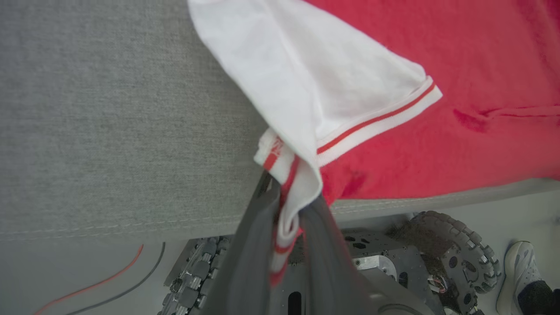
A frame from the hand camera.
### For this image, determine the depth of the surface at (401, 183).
0.154 m

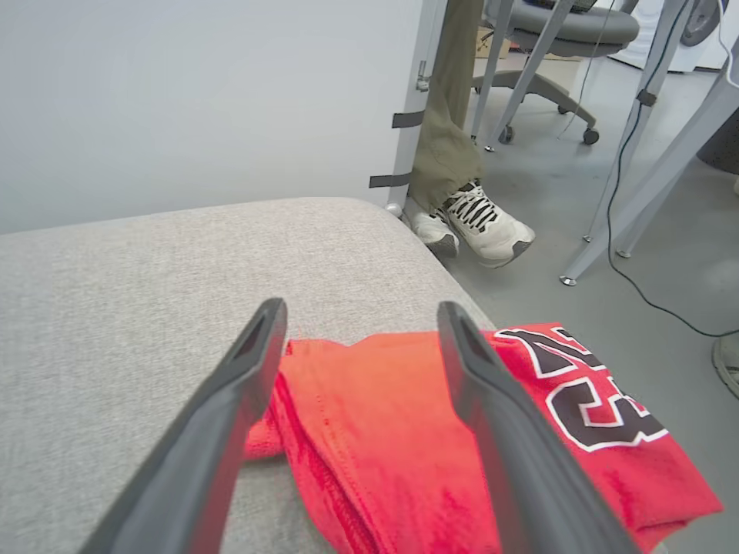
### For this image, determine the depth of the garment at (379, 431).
0.180 m

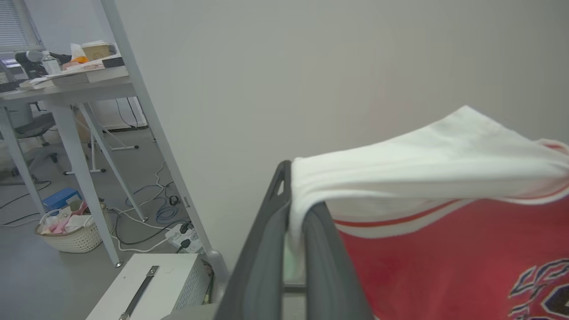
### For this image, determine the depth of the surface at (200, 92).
0.420 m

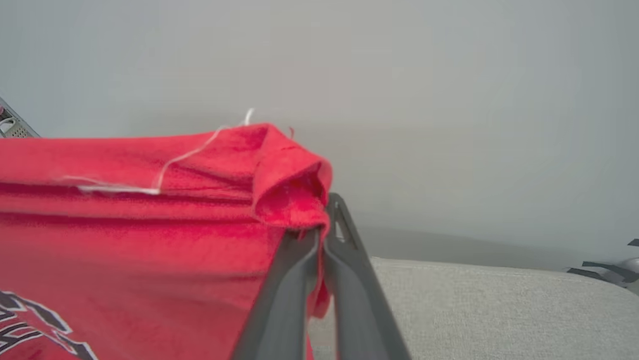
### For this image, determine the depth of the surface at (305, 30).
0.317 m

